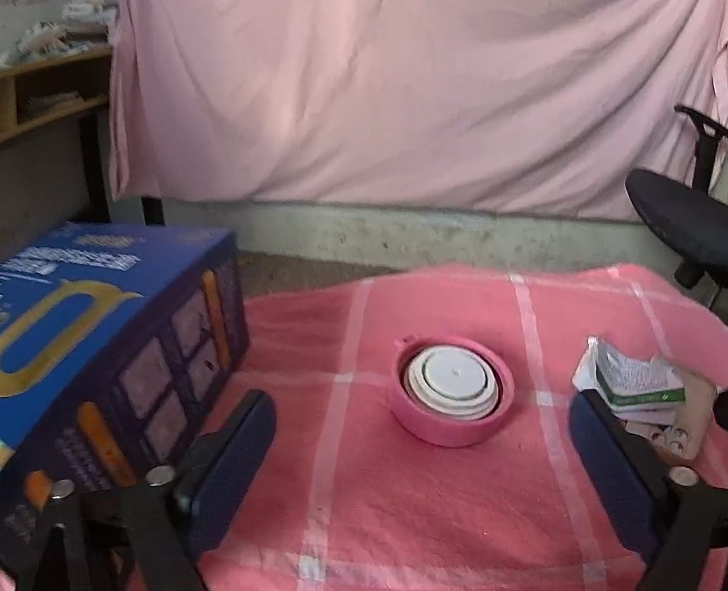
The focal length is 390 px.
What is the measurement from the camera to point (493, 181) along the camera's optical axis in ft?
3.287

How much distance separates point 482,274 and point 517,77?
2.830 feet

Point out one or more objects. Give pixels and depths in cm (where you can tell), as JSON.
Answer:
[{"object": "big blue box", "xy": [67, 361]}, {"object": "paper", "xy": [633, 386], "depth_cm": 17.9}, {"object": "white lid", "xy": [452, 399], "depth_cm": 16.1}]

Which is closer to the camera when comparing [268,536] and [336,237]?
[268,536]

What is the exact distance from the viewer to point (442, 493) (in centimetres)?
13.9

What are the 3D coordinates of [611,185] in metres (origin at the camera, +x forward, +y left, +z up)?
(0.935, -0.709, 0.321)

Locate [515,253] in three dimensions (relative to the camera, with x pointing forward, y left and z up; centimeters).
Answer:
(117.5, -48.3, 13.3)

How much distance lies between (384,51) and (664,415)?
3.268 feet

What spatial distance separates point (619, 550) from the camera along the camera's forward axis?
10.7 cm

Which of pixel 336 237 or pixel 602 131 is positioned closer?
pixel 602 131

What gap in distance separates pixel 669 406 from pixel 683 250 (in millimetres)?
526

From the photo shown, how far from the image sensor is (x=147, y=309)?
0.127 metres

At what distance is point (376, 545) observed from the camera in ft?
0.395

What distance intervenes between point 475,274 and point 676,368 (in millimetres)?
157

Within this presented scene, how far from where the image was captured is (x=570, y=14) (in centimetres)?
71.9

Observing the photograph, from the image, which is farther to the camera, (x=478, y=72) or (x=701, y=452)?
(x=478, y=72)

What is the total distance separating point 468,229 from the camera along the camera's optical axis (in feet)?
3.771

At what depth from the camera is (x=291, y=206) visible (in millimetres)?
1181
